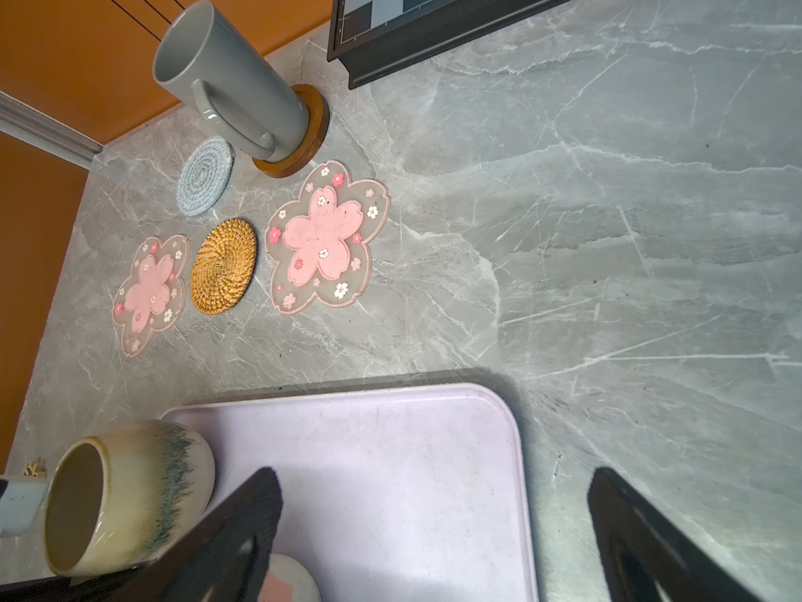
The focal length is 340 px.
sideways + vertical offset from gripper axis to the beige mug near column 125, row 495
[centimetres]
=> left: 22.1 / down: 13.9
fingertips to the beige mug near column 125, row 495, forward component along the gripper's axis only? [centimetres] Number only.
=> 9.0
